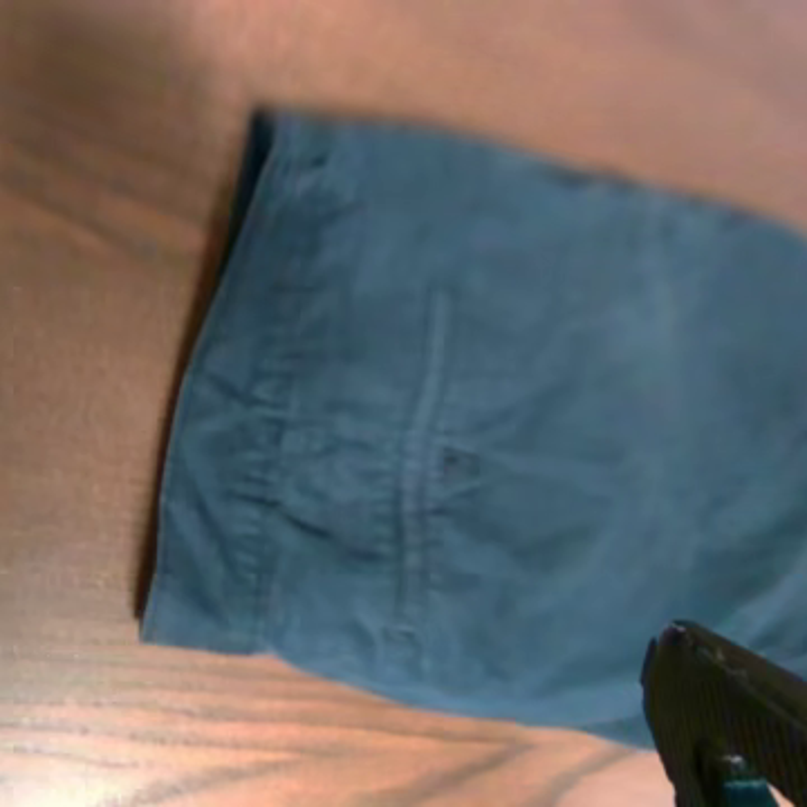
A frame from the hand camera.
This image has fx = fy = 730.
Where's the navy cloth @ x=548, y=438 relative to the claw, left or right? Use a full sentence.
To line up with the navy cloth @ x=548, y=438, the gripper must shift right.

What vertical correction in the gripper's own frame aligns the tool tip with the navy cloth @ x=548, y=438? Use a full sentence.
For the arm to point straight at the navy cloth @ x=548, y=438, its up/down shift in gripper coordinates is 90 mm down.

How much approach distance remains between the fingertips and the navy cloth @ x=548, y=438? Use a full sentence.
The forward distance from the fingertips along the tool axis to the navy cloth @ x=548, y=438 is 226 mm.

